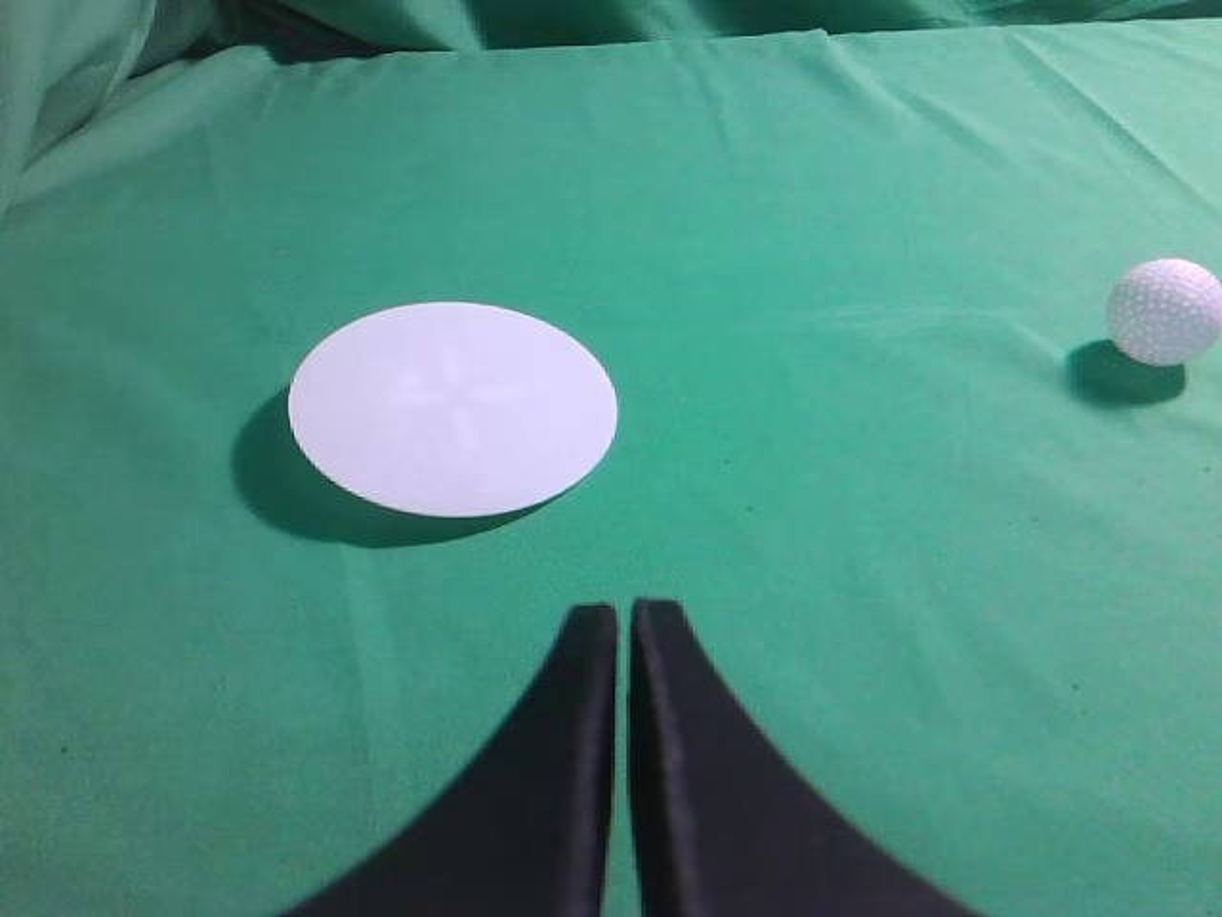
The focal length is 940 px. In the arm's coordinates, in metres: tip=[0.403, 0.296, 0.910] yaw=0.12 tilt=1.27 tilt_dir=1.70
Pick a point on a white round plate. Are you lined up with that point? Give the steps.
White round plate: at (453, 407)
Spot straight below the gripper: below the image
Offset right in the image ≈ -0.066 m
Offset up in the image ≈ 0.199 m
Image right, in the arm's axes = (cos(yaw), sin(yaw)) = (cos(0.12), sin(0.12)) = (0.993, 0.120)
Image up, in the arm's axes = (-sin(yaw), cos(yaw)) = (-0.120, 0.993)
Move = offset right × image right + offset up × image up = -0.066 × (0.993, 0.120) + 0.199 × (-0.120, 0.993) = (-0.089, 0.190) m
Goal = tip + move = (0.403, 0.296) + (-0.089, 0.190) = (0.314, 0.486) m
Distance to move = √((-0.089)² + 0.190²) = 0.210 m
Lined up (within 0.02 m)? 0.210 ≥ 0.02, so no
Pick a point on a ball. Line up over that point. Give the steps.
Ball: at (1165, 312)
Spot straight below the gripper: below the image
Offset right in the image ≈ 0.196 m
Offset up in the image ≈ 0.224 m
Image right, in the arm's axes = (cos(yaw), sin(yaw)) = (cos(0.12), sin(0.12)) = (0.993, 0.120)
Image up, in the arm's axes = (-sin(yaw), cos(yaw)) = (-0.120, 0.993)
Move = offset right × image right + offset up × image up = 0.196 × (0.993, 0.120) + 0.224 × (-0.120, 0.993) = (0.168, 0.246) m
Goal = tip + move = (0.403, 0.296) + (0.168, 0.246) = (0.571, 0.542) m
Distance to move = √(0.168² + 0.246²) = 0.298 m
Lined up already (within 0.02 m)? 0.298 ≥ 0.02, so no
